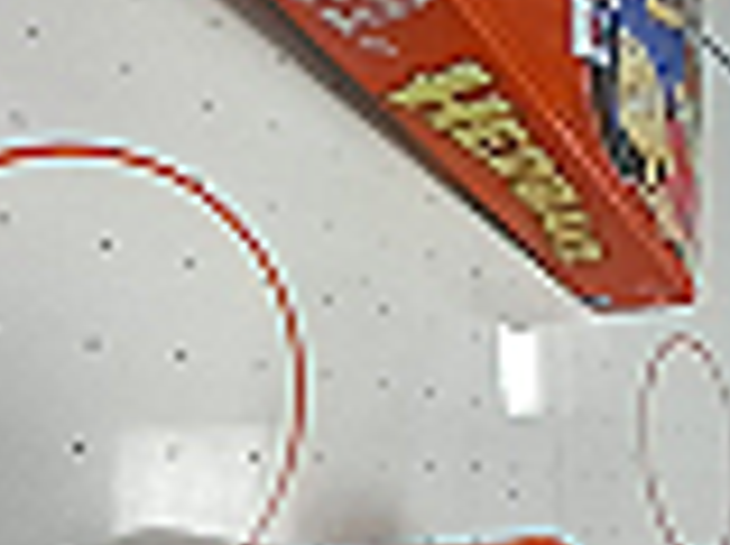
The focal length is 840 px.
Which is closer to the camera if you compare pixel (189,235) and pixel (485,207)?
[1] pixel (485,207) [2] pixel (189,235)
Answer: [2]
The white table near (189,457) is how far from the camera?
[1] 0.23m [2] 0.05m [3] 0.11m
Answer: [1]
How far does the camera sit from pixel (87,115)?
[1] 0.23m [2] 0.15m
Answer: [1]
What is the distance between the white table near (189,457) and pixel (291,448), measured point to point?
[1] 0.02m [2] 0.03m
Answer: [2]
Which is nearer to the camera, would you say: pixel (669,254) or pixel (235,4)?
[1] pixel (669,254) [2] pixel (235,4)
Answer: [2]
